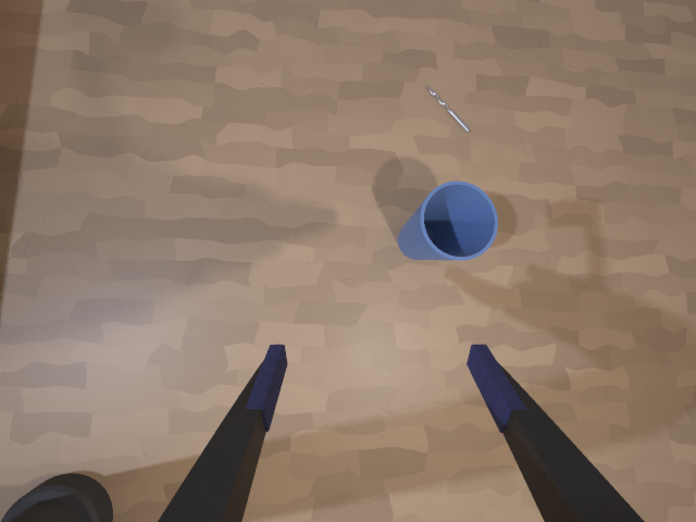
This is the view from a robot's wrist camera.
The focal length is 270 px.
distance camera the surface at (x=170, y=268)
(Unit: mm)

303 mm.

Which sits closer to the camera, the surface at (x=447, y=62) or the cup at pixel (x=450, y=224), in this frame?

The cup at pixel (x=450, y=224).

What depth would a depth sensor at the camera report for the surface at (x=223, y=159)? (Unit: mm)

319 mm.

